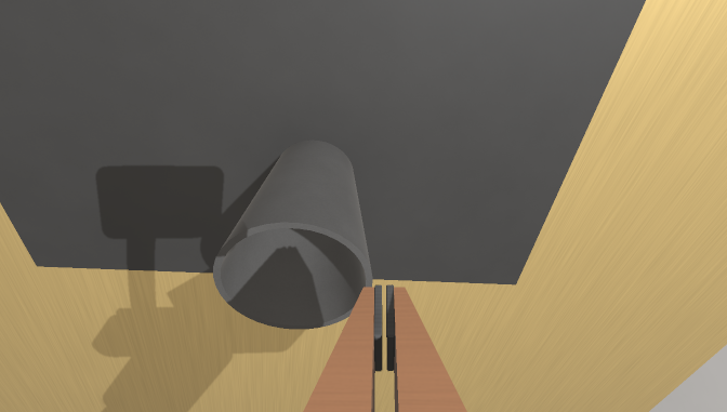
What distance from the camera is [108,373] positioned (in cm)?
37.5

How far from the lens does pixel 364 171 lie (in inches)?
9.40

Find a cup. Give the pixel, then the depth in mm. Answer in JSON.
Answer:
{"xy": [295, 258], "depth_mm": 216}

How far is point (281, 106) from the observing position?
213 mm

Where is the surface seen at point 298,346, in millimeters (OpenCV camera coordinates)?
(-58, 127, 354)

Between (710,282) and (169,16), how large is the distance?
0.440 meters

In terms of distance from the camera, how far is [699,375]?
472 millimetres

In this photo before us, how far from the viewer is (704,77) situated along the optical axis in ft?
0.658

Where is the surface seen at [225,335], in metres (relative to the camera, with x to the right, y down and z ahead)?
(-0.118, 0.112, 0.342)

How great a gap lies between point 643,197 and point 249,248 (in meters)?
0.262

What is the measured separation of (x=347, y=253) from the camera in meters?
0.207

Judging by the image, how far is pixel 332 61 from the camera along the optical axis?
0.197 meters

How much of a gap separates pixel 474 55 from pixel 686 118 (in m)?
0.143

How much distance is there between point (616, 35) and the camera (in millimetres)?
187
